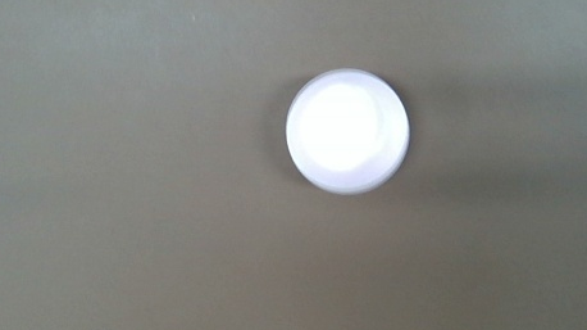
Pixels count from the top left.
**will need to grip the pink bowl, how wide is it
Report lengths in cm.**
About 12.8cm

